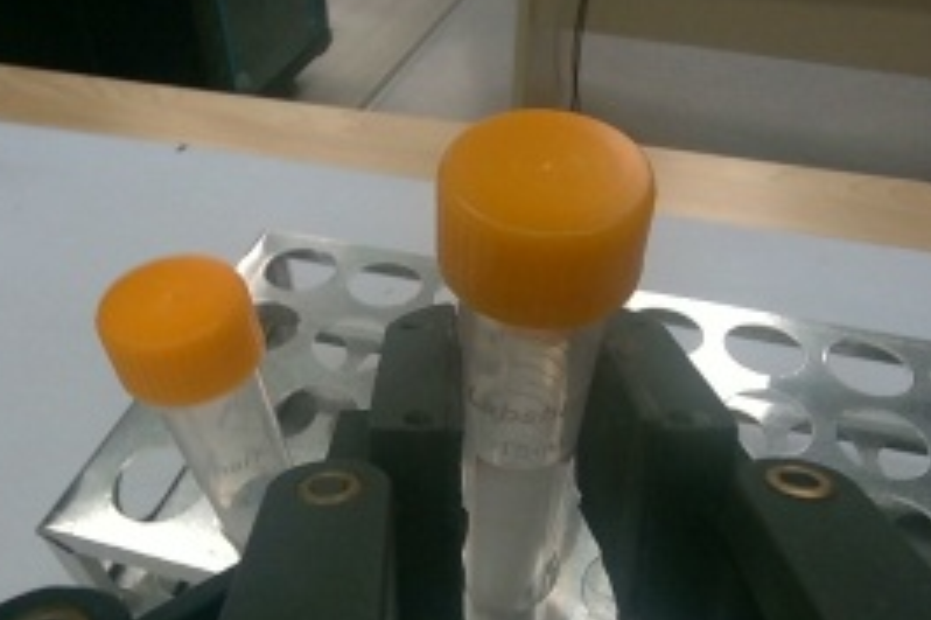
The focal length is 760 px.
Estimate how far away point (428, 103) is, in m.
1.940
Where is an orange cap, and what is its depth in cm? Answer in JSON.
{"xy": [544, 187], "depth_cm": 6.4}
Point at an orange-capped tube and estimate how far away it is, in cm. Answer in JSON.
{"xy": [173, 317], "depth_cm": 10.1}
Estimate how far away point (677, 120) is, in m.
1.889
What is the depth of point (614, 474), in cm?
8.5
